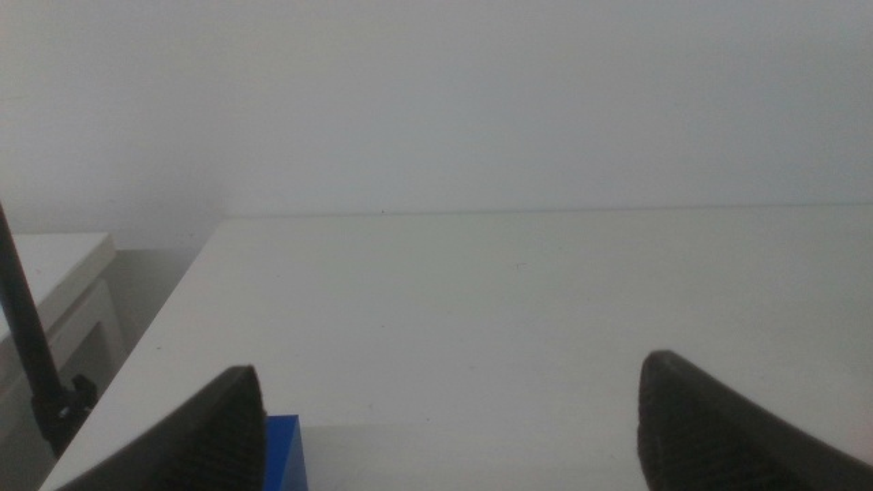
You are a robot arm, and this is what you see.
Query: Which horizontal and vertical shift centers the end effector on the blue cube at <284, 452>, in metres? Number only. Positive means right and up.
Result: (-0.073, -0.117)
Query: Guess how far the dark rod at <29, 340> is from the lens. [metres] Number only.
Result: 0.427
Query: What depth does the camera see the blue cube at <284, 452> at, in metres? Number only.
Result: 0.283
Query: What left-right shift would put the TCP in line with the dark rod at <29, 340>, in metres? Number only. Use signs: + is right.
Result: -0.284
